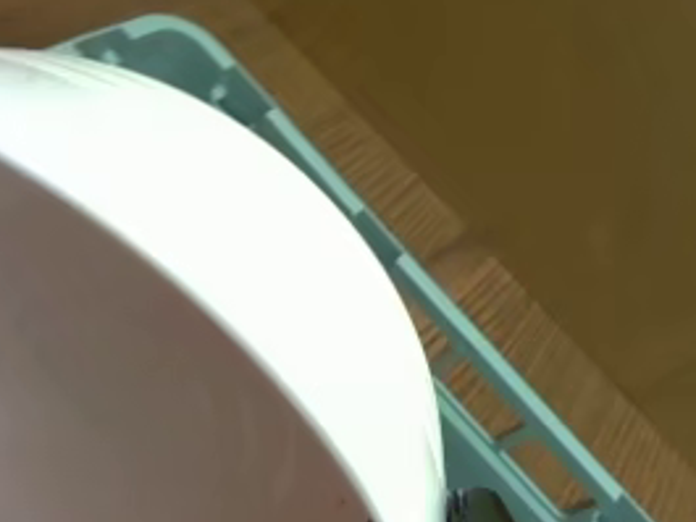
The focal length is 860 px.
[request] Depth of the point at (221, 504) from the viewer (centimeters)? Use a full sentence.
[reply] The z-distance from the camera to the point at (221, 504) is 13.5 cm.
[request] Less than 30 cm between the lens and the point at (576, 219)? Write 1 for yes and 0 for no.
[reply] 0
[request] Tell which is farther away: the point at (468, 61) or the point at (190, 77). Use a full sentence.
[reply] Comparing the point at (190, 77) and the point at (468, 61), the more distant object is the point at (468, 61).
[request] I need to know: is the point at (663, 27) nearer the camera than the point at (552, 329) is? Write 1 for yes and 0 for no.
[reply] 1
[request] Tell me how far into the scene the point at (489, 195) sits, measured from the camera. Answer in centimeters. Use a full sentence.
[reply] The depth of the point at (489, 195) is 57.9 cm.
